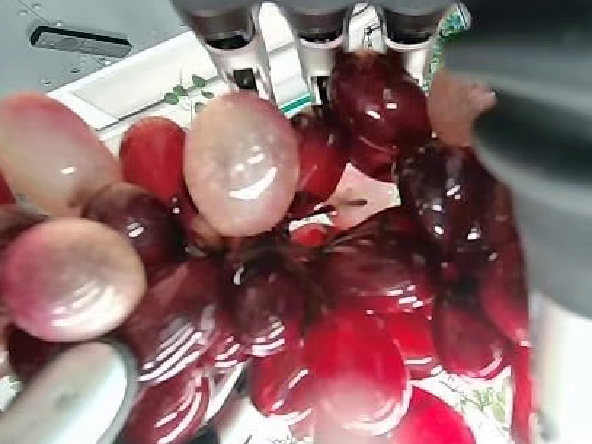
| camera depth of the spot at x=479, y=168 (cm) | 9.8 |
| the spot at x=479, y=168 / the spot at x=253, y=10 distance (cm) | 6.1 |
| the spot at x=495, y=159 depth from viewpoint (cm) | 6.3 |
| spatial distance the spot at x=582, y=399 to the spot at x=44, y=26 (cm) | 75.8 |
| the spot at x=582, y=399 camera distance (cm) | 6.4 |
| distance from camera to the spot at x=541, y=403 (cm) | 7.2 |
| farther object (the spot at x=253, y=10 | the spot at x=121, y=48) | spot at x=121, y=48 |
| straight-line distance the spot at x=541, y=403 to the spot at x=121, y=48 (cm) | 83.3 |
